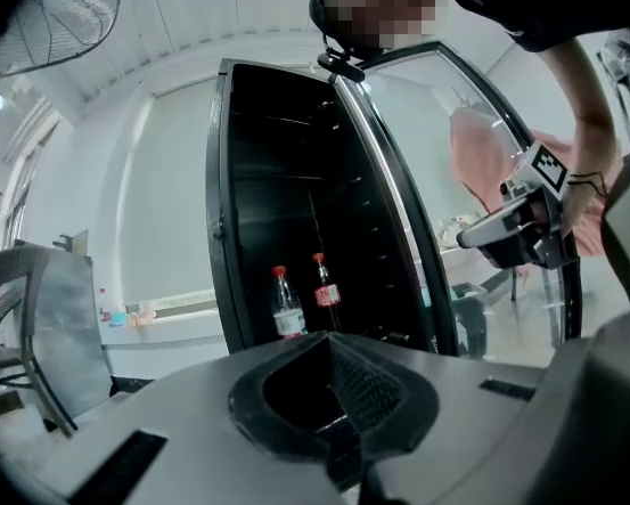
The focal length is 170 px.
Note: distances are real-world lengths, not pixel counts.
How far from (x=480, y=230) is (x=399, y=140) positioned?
1.509m

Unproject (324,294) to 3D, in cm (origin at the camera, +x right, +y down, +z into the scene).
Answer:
(2.2, 10.4, 41.3)

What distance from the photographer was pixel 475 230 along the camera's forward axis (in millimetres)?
171

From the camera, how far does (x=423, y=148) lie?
4.110 ft

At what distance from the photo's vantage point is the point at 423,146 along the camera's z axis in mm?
1255

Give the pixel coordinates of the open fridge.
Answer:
(256, 179)

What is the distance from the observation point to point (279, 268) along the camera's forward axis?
38.1 cm

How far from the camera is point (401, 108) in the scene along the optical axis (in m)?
1.285

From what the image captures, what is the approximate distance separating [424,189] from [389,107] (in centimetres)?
92.2

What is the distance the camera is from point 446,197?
1.208 metres

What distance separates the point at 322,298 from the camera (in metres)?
0.414

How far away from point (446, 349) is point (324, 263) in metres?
0.341

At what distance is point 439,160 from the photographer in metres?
1.260

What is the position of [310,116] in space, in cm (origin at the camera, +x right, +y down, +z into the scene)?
(-1.9, -40.7, 43.1)

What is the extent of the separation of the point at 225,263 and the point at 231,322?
80mm
